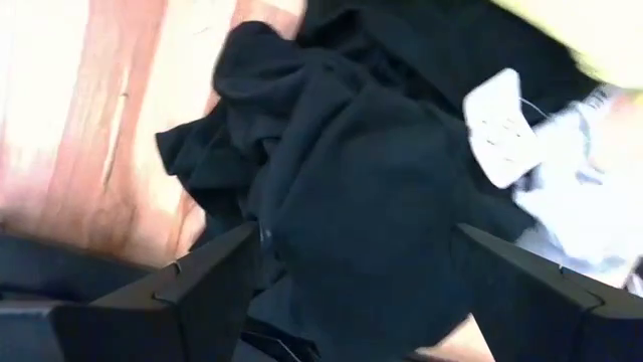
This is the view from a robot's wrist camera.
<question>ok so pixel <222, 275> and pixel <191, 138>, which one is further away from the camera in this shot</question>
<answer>pixel <191, 138></answer>
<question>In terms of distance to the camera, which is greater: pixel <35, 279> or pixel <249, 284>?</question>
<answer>pixel <35, 279></answer>
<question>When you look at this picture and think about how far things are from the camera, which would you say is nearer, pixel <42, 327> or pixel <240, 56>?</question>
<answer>pixel <42, 327></answer>
